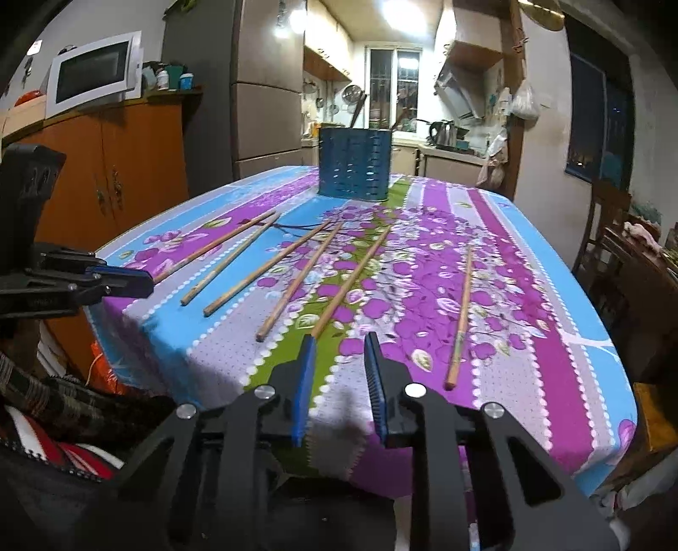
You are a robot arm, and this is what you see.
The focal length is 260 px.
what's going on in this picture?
a gripper is reaching toward a table with a colourful floral cloth, where several wooden sticks are laid out in front of a basket-like holder, with a kitchen in the background.
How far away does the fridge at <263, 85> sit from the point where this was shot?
approx. 90.1 centimetres
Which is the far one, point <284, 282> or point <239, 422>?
point <284, 282>
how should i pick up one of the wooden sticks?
pinch it gently around the middle
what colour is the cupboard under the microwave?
it's an orangey brown.
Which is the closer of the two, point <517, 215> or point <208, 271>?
point <208, 271>
